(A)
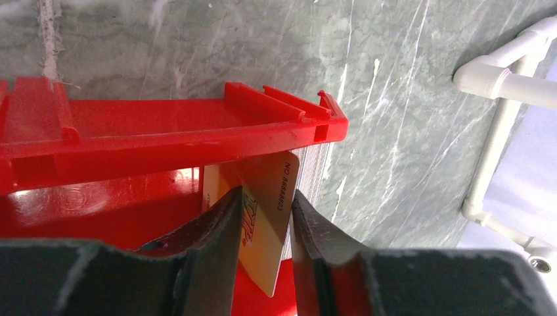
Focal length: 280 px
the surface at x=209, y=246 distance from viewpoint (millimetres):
75
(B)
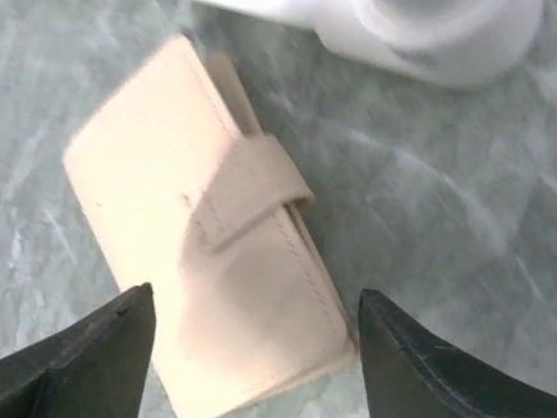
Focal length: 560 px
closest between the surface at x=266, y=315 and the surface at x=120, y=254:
surface at x=266, y=315
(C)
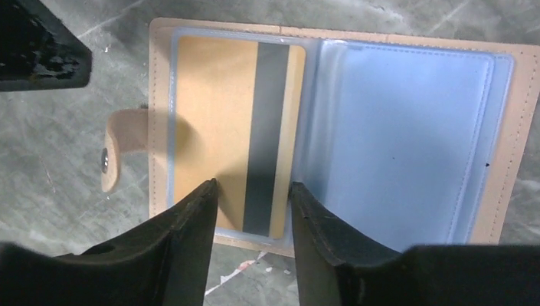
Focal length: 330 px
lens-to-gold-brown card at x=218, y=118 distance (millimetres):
149
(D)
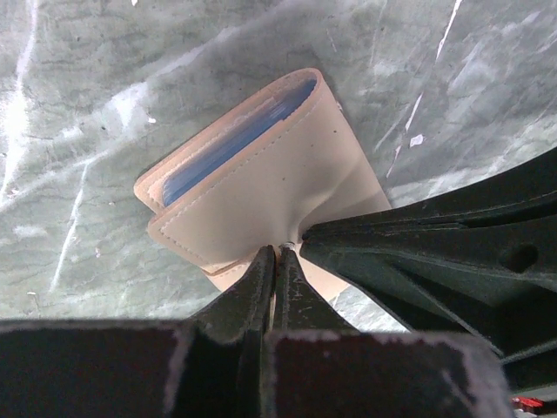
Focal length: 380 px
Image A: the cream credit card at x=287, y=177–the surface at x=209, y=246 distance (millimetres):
53
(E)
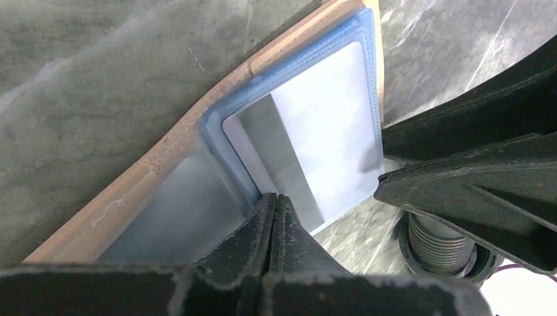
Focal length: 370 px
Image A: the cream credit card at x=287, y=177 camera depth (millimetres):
121
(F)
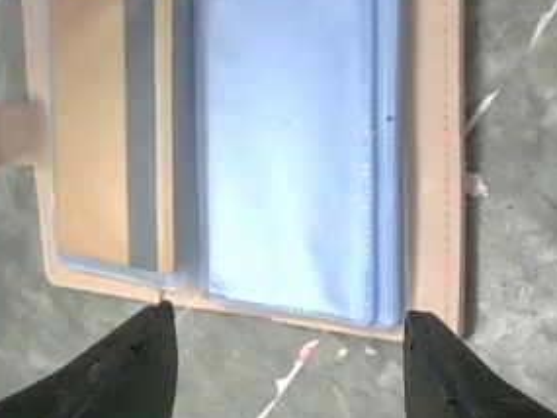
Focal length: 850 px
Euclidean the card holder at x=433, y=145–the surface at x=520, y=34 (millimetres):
33
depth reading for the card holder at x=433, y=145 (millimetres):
206
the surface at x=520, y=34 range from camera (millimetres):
196
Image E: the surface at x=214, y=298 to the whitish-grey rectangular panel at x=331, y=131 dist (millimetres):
108
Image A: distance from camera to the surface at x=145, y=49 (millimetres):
134
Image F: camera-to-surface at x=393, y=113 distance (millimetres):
206
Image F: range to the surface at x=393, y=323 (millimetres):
216
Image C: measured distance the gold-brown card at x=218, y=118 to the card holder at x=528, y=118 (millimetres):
128
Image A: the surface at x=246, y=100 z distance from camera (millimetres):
148
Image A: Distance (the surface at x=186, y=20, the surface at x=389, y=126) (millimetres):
227
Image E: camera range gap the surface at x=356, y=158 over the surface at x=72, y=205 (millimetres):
61
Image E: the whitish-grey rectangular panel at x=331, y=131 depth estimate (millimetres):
143
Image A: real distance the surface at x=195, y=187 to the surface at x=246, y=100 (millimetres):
70
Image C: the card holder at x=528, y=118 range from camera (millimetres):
133
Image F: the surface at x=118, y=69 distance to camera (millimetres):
259
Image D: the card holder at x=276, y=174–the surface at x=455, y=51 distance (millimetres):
91
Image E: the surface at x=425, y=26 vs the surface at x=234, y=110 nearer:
surface at x=234, y=110
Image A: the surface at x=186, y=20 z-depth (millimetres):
140
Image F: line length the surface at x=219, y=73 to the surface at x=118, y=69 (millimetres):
40
